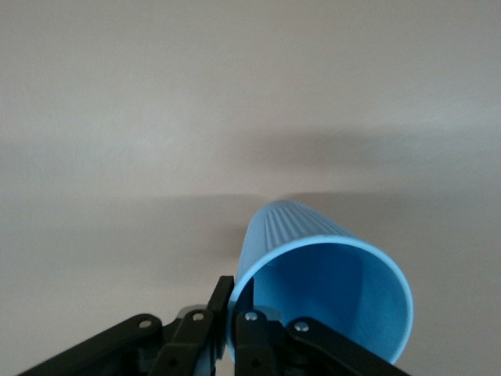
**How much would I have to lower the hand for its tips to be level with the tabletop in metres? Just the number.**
0.108

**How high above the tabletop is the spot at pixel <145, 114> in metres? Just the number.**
0.000

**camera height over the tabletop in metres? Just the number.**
0.261

